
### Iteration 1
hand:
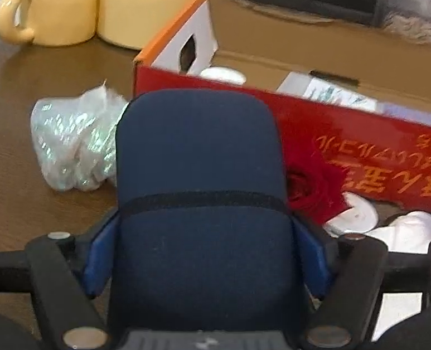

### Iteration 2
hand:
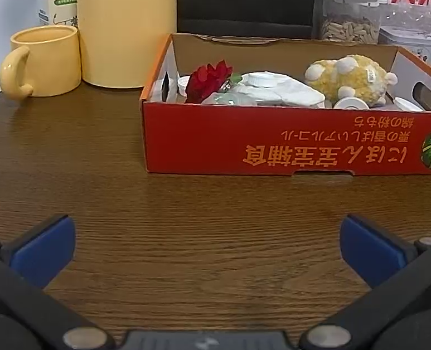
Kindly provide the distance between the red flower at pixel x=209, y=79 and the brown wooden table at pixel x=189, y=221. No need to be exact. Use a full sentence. The red flower at pixel x=209, y=79 and the brown wooden table at pixel x=189, y=221 are 6 inches apart.
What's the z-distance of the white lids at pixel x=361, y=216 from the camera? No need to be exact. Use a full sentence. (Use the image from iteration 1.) The white lids at pixel x=361, y=216 have a depth from the camera of 10 inches.
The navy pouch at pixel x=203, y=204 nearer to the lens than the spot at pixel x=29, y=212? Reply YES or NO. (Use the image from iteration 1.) YES.
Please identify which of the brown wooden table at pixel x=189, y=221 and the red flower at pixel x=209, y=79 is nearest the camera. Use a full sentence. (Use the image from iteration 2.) Between the brown wooden table at pixel x=189, y=221 and the red flower at pixel x=209, y=79, the one more in the foreground is the brown wooden table.
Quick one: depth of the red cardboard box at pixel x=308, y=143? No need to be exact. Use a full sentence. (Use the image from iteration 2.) The red cardboard box at pixel x=308, y=143 has a depth from the camera of 14 inches.
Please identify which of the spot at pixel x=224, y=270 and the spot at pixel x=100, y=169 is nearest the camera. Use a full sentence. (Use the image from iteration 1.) Between the spot at pixel x=224, y=270 and the spot at pixel x=100, y=169, the one that comes first in depth is the spot at pixel x=224, y=270.
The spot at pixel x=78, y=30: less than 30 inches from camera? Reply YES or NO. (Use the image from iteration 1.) YES.
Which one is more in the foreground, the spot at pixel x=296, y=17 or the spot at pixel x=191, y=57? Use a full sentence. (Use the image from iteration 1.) Comparing the spot at pixel x=296, y=17 and the spot at pixel x=191, y=57, the smaller distance from the camera belongs to the spot at pixel x=191, y=57.
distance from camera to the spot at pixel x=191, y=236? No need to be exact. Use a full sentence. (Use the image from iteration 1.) Relative to the camera, the spot at pixel x=191, y=236 sits at a depth of 5 inches.
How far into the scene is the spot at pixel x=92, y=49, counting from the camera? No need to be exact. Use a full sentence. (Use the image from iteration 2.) The distance from the camera to the spot at pixel x=92, y=49 is 20 inches.
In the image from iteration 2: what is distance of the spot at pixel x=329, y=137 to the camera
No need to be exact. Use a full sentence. The spot at pixel x=329, y=137 lies at roughly 14 inches from the camera.
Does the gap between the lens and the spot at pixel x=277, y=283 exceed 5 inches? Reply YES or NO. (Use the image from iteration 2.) YES.
